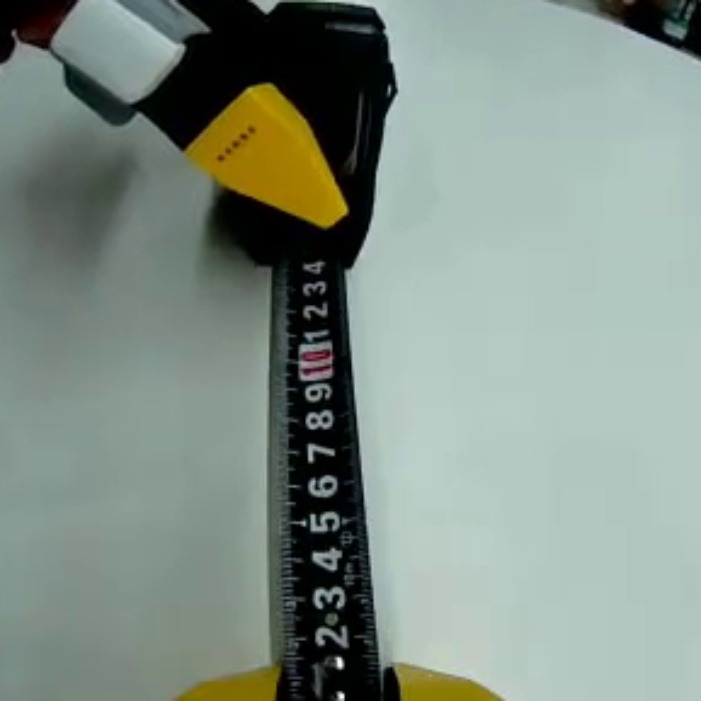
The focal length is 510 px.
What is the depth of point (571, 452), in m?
0.166
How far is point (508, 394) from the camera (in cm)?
17.3
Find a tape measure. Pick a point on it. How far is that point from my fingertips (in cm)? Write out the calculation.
Where the fingertips would meet: at (359, 661), depth ≈ 12.5 cm
Tape measure: at (331, 670), depth ≈ 11.0 cm
Forward = object depth - fingertip depth = 11.0 - 12.5 = -1.5 cm
Right of the fingertips ≈ -0.7 cm
Down from the fingertips ≈ -0.5 cm
Straight-line distance = √(forward² + right² + down²) = √((-1.5)² + (-0.7)² + (-0.5)²) = 1.7 cm
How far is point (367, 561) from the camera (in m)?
0.124
